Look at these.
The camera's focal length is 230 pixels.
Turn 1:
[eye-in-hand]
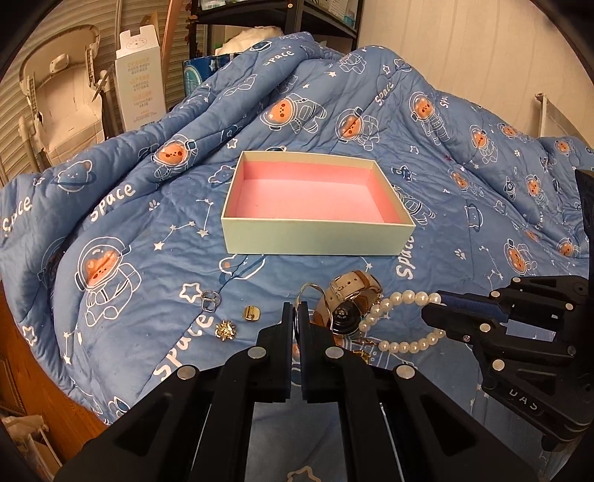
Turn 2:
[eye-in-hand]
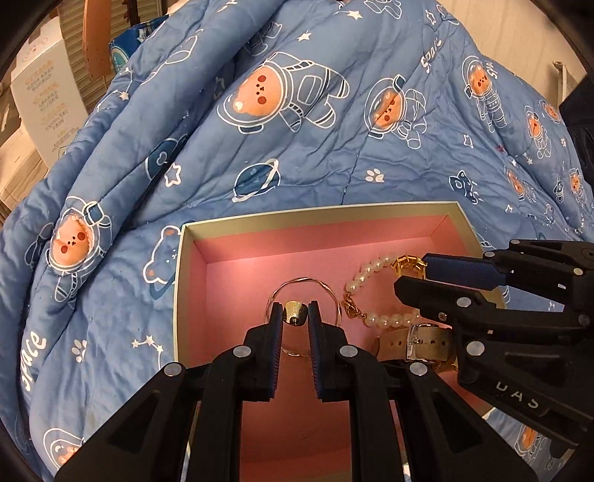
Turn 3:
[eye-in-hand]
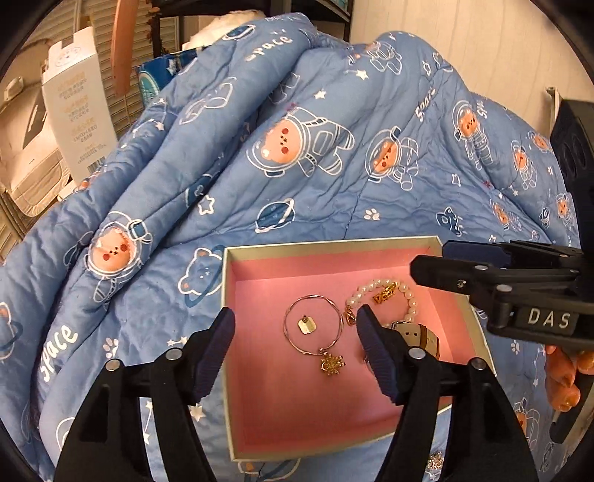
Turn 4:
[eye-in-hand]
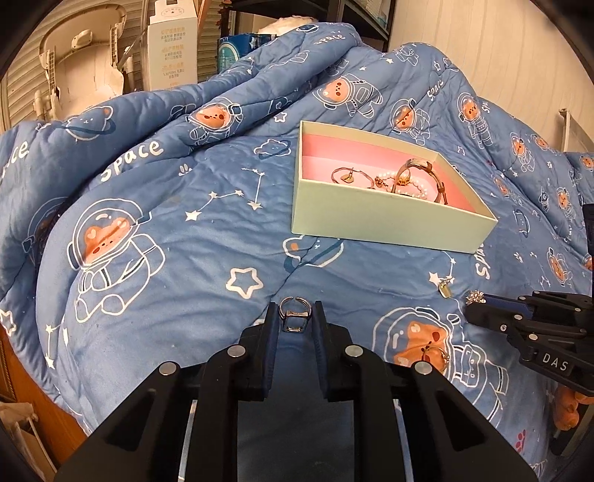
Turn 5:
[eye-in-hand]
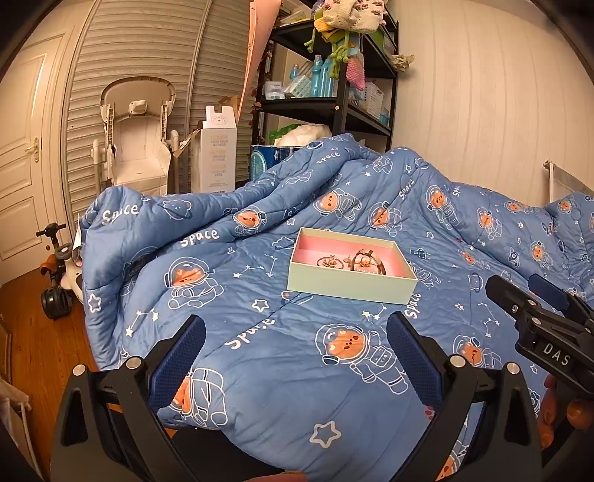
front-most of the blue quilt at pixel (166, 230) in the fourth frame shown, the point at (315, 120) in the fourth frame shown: the blue quilt at pixel (166, 230) in the fourth frame shown
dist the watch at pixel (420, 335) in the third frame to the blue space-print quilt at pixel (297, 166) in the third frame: 19.3 centimetres
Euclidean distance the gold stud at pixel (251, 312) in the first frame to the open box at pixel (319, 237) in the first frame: 9.6 centimetres
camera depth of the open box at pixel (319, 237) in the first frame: 22.3 centimetres
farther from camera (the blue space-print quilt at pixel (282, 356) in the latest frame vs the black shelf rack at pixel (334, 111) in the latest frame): the black shelf rack
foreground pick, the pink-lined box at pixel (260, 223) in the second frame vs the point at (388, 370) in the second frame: the point at (388, 370) in the second frame
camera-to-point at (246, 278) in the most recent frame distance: 34.1 centimetres
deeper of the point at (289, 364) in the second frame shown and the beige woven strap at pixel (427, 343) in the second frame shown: the point at (289, 364) in the second frame shown
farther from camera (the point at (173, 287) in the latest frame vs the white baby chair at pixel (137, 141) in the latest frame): the white baby chair at pixel (137, 141) in the latest frame
